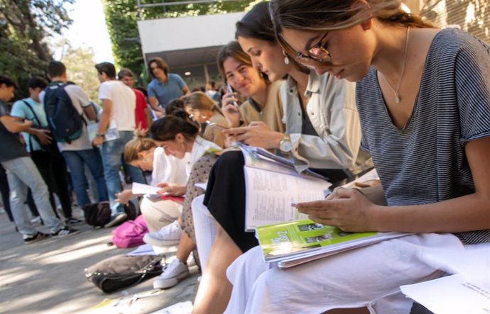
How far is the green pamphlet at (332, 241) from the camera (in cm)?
102.1
